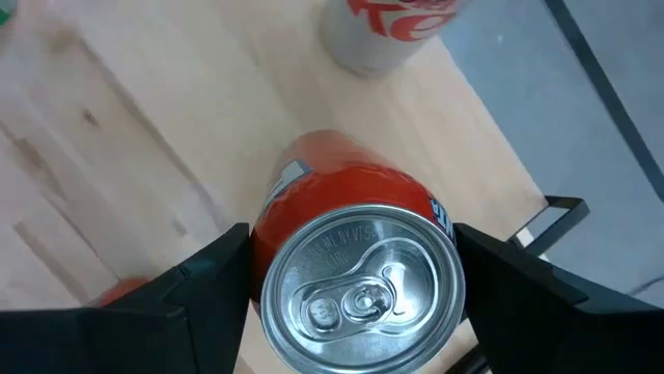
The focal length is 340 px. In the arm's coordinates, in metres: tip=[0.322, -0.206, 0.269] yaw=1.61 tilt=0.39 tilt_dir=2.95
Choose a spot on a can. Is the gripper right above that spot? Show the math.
Can: pixel (358, 273)
Where the gripper would land: (364, 243)
Gap right in the image ≈ -0.005 m
Gap up in the image ≈ -0.005 m
Image right, in the arm's axes = (cos(yaw), sin(yaw)) = (cos(1.61), sin(1.61)) = (-0.039, 0.999)
Image up, in the arm's axes = (-sin(yaw), cos(yaw)) = (-0.999, -0.039)
Move = gap right × image right + gap up × image up = -0.005 × (-0.039, 0.999) + (-0.005) × (-0.999, -0.039) = (0.005, -0.005) m
Target = tip + move = (0.322, -0.206) + (0.005, -0.005) = (0.327, -0.211) m
Distance to move = √(0.005² + (-0.005)²) = 0.007 m
Lined up (within 0.02 m)? 0.007 < 0.02, so yes
